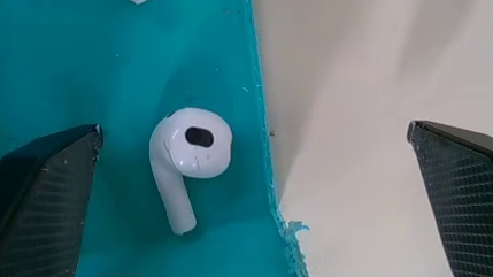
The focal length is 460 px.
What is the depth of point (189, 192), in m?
0.117
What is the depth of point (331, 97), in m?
0.117
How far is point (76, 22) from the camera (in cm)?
10.4
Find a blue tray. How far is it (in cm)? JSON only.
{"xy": [8, 39], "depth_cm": 10.4}
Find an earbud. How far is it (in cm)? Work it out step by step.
Location: (192, 139)
Opposite edges: (162, 200), (211, 111)
Size in pixels = sqrt((211 - 162)^2 + (200 - 111)^2) = 102 px
Real size: about 2.5 cm
Distance from the camera = focal length * real size / size in pixels = 460 * 2.5 / 102 = 11.3 cm
